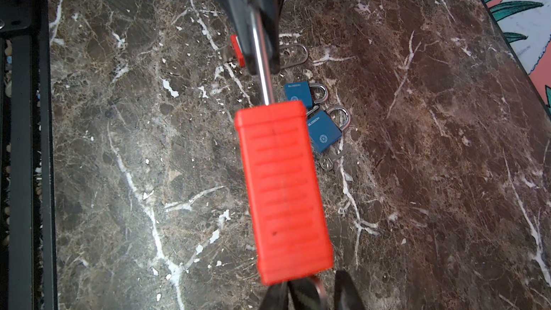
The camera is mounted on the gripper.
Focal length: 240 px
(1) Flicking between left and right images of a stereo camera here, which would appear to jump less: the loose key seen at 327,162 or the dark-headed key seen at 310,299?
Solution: the loose key
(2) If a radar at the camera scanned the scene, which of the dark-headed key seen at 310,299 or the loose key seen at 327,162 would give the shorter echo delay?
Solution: the dark-headed key
